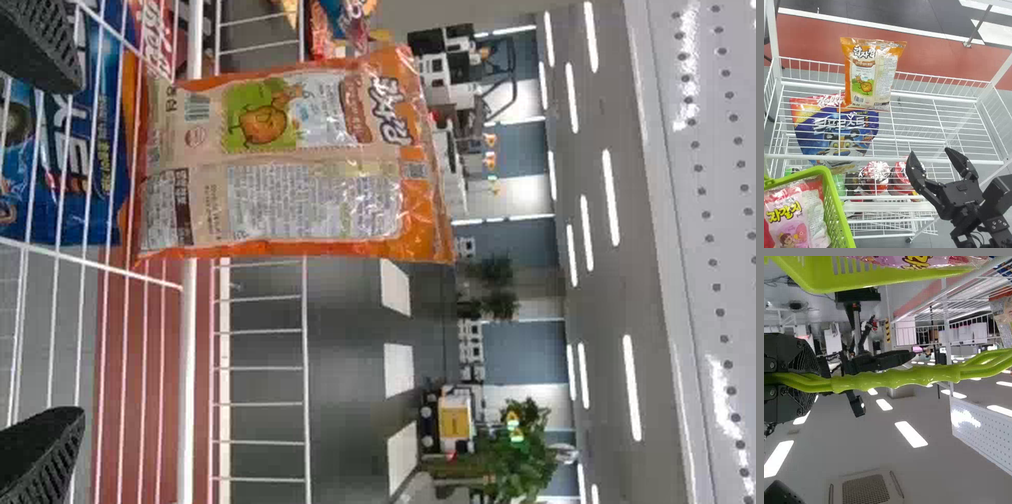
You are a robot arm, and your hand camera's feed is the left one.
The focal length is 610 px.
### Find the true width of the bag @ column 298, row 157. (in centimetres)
About 13.5 cm.

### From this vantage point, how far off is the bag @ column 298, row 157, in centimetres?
About 40.8 cm.

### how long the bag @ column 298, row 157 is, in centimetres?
About 20.3 cm.

